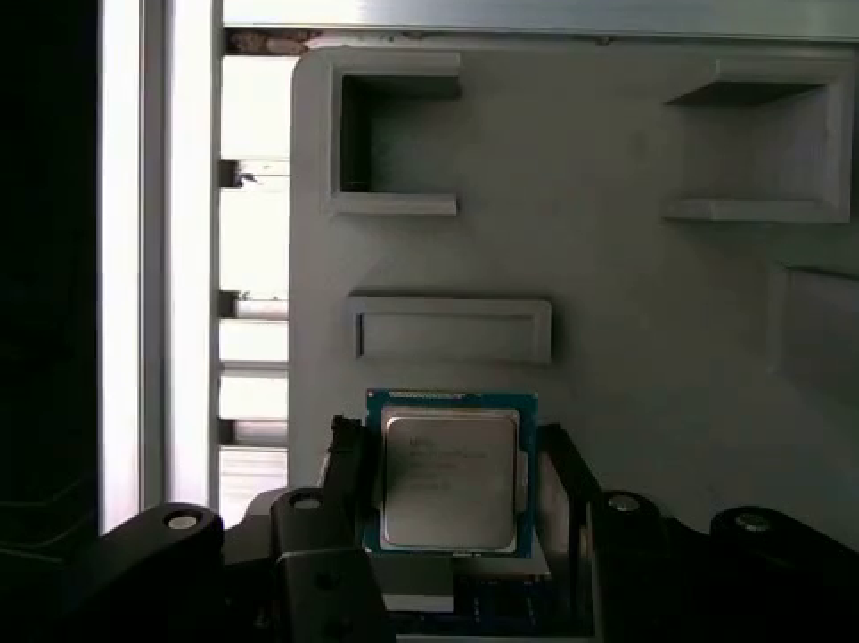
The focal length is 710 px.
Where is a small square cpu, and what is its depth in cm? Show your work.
Location: (453, 481)
Edge pixels: (447, 552), (452, 394)
Span in pixels = √((452 - 447)² + (552 - 394)²) = 158 px
Actual span ≈ 3.4 cm
Depth = focal length × actual span / span in pixels = 710 × 3.4 / 158 = 15.3 cm
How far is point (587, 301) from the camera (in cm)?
20.7
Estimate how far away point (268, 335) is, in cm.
21.6
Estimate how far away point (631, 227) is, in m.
0.205
